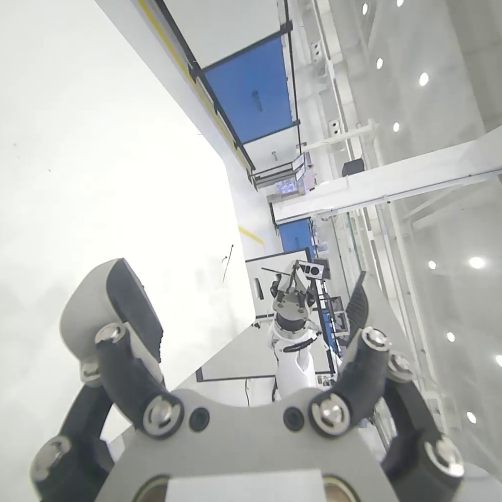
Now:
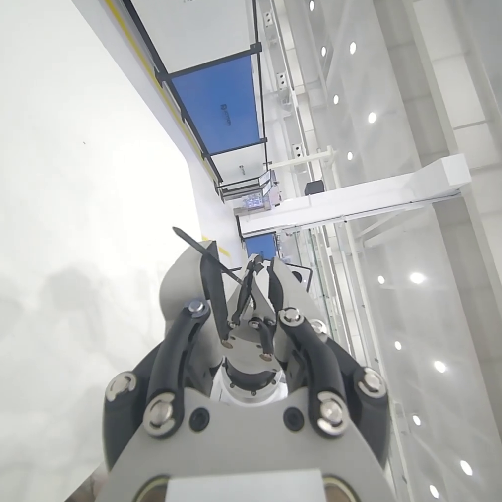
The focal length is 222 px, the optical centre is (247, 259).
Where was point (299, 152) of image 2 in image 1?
[337, 129]
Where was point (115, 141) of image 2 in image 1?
[170, 160]
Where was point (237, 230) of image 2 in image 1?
[271, 217]
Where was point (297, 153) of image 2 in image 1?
[334, 130]
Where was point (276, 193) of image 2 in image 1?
[310, 176]
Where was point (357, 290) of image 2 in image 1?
[405, 276]
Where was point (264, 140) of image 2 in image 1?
[297, 122]
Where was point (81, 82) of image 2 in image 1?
[146, 119]
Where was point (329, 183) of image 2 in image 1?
[370, 160]
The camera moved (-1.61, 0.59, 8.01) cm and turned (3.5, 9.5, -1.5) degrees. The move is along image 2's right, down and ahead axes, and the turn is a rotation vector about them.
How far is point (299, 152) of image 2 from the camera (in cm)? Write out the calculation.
Match in image 1: (337, 129)
Lens distortion: small
Without the rotation = (337, 129) rotated by (-3.5, -9.5, 1.5) degrees = (297, 154)
Shift in x = 297 − 299 = -2 px, too small to triangulate
Depth by eye ≈ 583.7 cm
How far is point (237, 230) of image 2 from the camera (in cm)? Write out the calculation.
Match in image 1: (271, 217)
Lens distortion: small
Without the rotation = (271, 217) rotated by (-3.5, -9.5, 1.5) degrees = (235, 231)
Shift in x = 235 − 237 = -2 px, too small to triangulate
Depth by eye ≈ 504.5 cm
